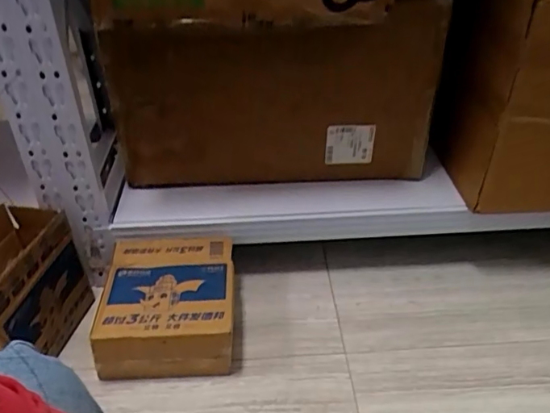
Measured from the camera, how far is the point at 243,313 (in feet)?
2.857

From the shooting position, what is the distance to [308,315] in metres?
0.843

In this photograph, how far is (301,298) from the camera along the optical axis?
2.871 feet

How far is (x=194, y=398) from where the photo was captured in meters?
0.735

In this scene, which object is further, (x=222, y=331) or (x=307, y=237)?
(x=307, y=237)

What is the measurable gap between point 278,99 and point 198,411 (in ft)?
1.582

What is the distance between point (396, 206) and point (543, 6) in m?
0.370

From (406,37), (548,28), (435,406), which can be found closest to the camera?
(406,37)

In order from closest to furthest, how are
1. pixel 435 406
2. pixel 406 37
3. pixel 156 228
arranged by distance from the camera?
pixel 406 37
pixel 435 406
pixel 156 228

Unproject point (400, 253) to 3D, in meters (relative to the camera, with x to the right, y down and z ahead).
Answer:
(0.227, 0.086, 0.919)

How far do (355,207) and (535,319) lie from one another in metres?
0.346

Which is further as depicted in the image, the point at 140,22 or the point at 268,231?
the point at 268,231

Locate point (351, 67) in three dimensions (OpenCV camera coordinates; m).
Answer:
(0.098, -0.179, 0.651)

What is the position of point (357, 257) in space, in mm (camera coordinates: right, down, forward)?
(151, 94, 927)

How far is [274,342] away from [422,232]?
316 millimetres

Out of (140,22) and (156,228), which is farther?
(156,228)

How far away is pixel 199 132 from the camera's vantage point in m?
0.852

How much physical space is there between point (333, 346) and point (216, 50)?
475mm

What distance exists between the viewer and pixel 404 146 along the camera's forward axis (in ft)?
2.758

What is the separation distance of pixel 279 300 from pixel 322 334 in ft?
0.347

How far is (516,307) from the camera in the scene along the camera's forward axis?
0.855 metres

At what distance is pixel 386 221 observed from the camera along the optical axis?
2.814ft

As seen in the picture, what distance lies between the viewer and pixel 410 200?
2.810ft
